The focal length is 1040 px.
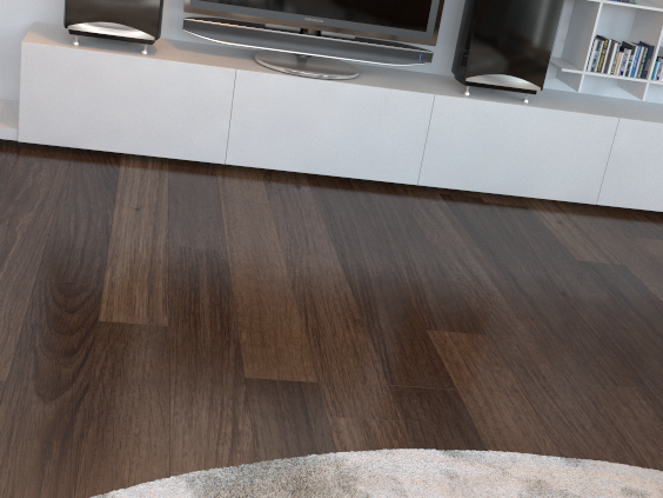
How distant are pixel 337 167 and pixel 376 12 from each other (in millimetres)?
515

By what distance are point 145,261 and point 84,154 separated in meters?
0.86

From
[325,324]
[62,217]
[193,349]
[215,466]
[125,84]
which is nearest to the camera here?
[215,466]

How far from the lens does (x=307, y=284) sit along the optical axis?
259 centimetres

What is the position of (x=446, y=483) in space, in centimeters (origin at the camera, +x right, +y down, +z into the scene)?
(20, 41, 181)

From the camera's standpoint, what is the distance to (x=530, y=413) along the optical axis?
6.97 feet

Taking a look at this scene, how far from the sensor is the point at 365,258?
2.82 metres

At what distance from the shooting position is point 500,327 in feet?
8.26

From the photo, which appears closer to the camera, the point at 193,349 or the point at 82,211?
the point at 193,349

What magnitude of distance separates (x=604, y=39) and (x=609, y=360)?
1498 millimetres

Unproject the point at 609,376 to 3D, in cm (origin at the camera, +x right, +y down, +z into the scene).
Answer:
(63, 29, 236)

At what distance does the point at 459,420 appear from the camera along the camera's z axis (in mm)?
2048

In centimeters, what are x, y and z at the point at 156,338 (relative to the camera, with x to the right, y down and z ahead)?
(-37, 19, 218)

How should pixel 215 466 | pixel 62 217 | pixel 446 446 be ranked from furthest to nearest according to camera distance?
pixel 62 217 → pixel 446 446 → pixel 215 466

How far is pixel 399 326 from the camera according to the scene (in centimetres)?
243

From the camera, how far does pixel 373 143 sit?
340cm

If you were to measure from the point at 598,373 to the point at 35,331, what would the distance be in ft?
4.08

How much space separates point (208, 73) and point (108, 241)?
81 cm

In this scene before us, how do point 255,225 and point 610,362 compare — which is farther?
point 255,225

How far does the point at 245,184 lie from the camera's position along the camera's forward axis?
327 cm

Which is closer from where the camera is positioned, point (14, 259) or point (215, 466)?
point (215, 466)

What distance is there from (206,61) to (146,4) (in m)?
0.25

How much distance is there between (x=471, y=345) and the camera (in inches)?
94.3
